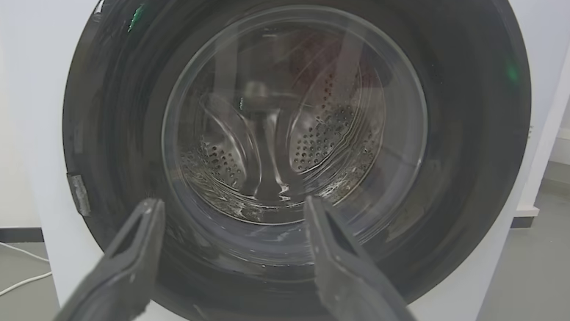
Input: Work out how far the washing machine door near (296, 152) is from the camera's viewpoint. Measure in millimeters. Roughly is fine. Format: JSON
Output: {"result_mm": 477}
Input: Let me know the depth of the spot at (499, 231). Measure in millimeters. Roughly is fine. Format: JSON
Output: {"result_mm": 516}
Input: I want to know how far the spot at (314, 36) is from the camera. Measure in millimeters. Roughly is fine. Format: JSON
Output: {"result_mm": 404}
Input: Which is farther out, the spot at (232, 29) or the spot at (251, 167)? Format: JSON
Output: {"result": "spot at (251, 167)"}
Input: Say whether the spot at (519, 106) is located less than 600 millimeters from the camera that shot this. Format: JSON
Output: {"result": true}
